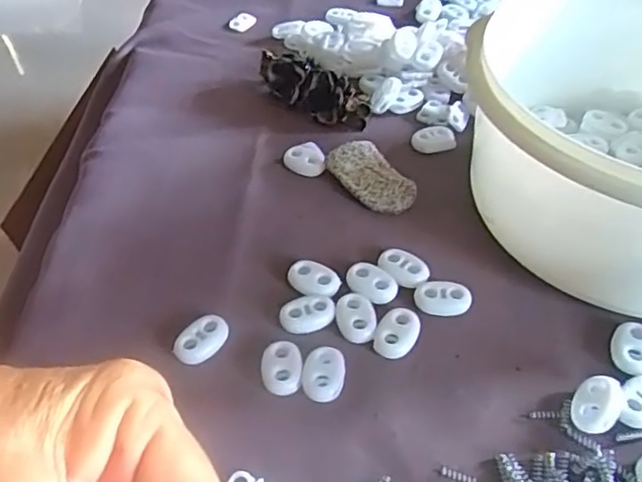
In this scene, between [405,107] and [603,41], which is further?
[405,107]

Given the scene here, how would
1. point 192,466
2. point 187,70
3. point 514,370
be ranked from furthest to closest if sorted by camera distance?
point 187,70
point 514,370
point 192,466

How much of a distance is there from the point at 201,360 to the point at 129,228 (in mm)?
82

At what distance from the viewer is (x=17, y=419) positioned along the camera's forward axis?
151 millimetres

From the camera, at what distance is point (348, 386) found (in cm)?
22.9

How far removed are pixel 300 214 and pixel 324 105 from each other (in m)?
0.07

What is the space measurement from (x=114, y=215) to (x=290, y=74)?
126 mm

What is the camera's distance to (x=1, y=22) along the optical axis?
1.62 m

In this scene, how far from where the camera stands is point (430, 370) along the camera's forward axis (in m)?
0.23

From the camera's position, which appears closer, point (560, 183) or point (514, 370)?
point (560, 183)

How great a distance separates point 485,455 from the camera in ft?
0.69

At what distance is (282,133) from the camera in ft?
1.09

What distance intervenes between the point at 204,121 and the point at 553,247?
0.20m

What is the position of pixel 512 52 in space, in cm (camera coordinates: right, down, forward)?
(9.2, -9.0, 29.7)

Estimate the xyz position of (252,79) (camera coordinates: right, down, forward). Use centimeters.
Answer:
(-4.2, -9.9, 37.9)

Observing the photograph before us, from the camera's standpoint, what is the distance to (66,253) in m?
0.27

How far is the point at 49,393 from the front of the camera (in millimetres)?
159

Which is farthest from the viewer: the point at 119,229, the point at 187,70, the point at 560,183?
the point at 187,70

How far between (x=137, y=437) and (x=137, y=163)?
186 mm

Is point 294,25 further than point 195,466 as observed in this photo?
Yes

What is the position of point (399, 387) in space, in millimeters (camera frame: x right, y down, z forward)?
(29, 54, 228)

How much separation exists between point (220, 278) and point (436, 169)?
0.12 m

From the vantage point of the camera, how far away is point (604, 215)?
207 mm
